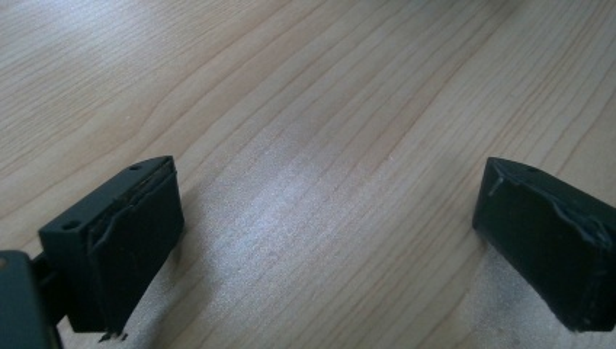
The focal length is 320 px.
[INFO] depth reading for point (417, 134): 4.5 in
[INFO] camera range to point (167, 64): 4.8 in
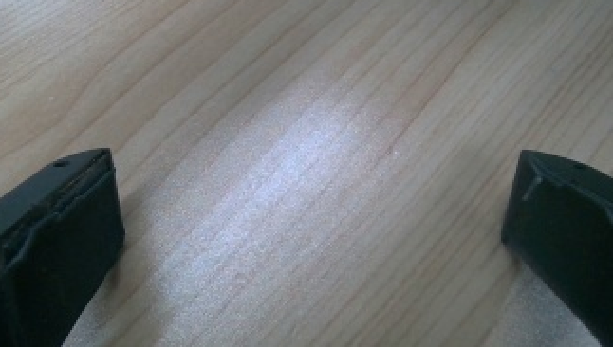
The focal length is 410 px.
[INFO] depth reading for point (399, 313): 3.7 in
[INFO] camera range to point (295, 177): 4.2 in
